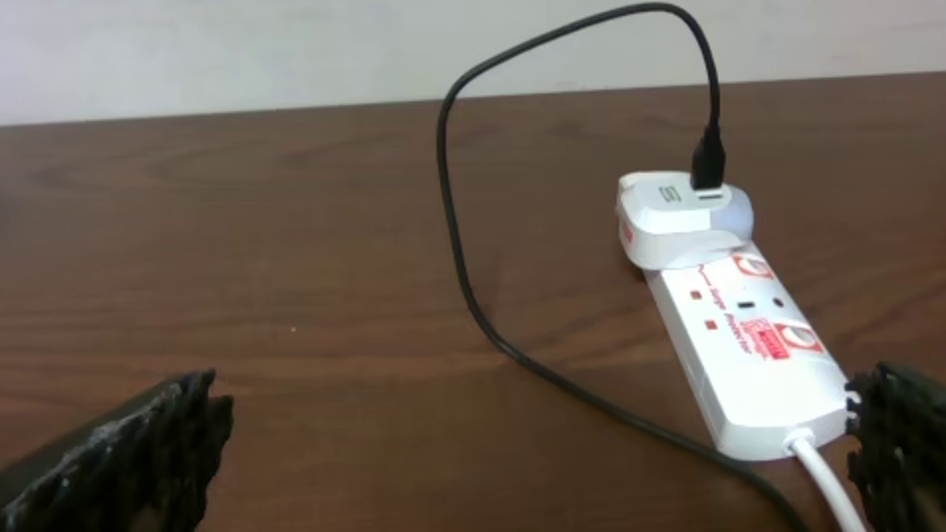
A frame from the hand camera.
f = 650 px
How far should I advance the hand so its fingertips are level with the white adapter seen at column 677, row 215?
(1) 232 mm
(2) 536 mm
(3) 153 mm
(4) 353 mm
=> (1) 232 mm
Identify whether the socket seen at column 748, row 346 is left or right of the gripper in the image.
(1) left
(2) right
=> (2) right
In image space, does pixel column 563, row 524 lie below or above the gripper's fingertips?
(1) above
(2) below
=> (2) below
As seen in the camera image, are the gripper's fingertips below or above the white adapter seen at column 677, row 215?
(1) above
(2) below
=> (2) below
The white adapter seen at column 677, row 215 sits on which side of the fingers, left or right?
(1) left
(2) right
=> (2) right
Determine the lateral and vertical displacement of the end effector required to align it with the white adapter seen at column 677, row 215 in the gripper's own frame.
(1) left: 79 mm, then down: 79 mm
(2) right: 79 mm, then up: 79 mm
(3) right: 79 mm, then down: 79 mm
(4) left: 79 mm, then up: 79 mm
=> (3) right: 79 mm, then down: 79 mm
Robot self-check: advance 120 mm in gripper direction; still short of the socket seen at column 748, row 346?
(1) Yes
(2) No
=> (1) Yes
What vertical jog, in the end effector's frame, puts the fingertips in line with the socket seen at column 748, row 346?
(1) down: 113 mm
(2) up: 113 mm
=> (1) down: 113 mm
